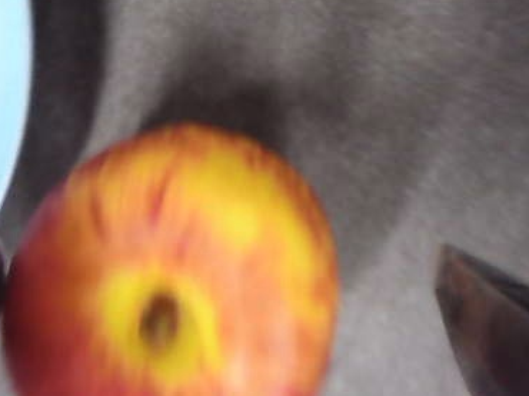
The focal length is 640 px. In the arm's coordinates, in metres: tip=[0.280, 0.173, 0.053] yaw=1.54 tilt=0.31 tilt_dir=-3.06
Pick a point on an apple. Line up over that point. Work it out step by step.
Apple: pixel (169, 298)
Where the gripper would land: (222, 262)
Offset right in the picture ≈ -0.009 m
Offset up in the picture ≈ -0.001 m
Picture right, in the arm's axes = (cos(yaw), sin(yaw)) = (cos(1.54), sin(1.54)) = (0.031, 1.000)
Picture up, in the arm's axes = (-sin(yaw), cos(yaw)) = (-1.000, 0.031)
Move = offset right · picture right + offset up · picture up = -0.009 · (0.031, 1.000) + (-0.001) · (-1.000, 0.031) = (0.001, -0.009) m
Goal = tip + move = (0.280, 0.173) + (0.001, -0.009) = (0.281, 0.164) m
Distance to move = √(0.001² + (-0.009)²) = 0.009 m
Lined up before moving (within 0.02 m)? 0.009 < 0.02, so yes
